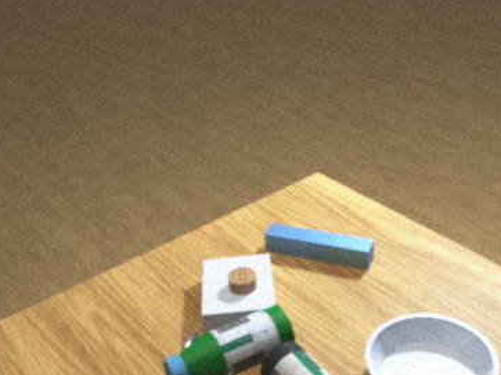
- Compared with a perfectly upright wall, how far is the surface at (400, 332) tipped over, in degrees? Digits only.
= 22
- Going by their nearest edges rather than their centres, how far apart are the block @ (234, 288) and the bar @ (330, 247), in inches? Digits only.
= 1.4
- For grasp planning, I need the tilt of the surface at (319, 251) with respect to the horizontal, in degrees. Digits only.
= 89
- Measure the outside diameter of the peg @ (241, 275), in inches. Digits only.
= 1.2
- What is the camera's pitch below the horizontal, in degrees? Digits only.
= 30
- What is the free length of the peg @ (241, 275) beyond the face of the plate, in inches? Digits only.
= 0.5
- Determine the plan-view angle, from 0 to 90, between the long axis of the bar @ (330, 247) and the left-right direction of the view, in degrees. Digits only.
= 23
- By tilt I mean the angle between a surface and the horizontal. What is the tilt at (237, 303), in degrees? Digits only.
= 1
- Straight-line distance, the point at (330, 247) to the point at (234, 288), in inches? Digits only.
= 5.0
